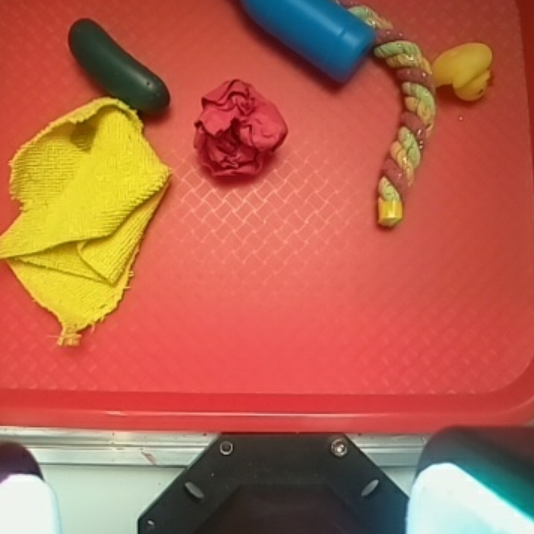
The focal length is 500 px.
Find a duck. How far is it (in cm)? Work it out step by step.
Position in the image: (464, 71)
Edge pixels: (432, 72), (489, 72)
Size in pixels = 489 - 432 = 57 px
True size ~ 3.0 cm
Depth = focal length * true size / size in pixels = 500 * 3.0 / 57 = 26.3 cm
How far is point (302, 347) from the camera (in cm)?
26.2
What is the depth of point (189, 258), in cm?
26.6
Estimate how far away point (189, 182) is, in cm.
26.8
